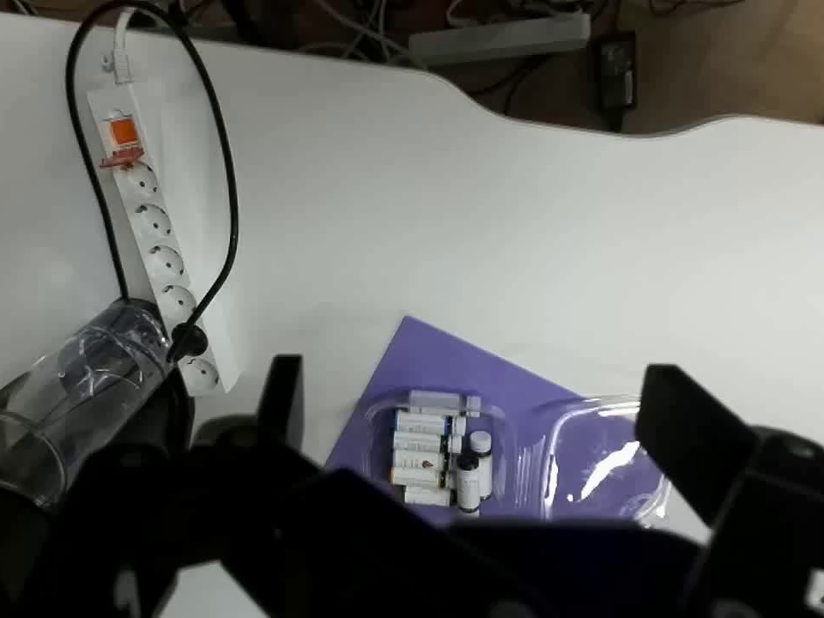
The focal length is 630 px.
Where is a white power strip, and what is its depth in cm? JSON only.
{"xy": [546, 35], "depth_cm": 119.7}
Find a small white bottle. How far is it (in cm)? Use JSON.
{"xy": [477, 439], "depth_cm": 66.1}
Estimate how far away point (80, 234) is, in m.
0.671
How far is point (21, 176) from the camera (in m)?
0.654
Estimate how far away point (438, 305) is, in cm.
63.0
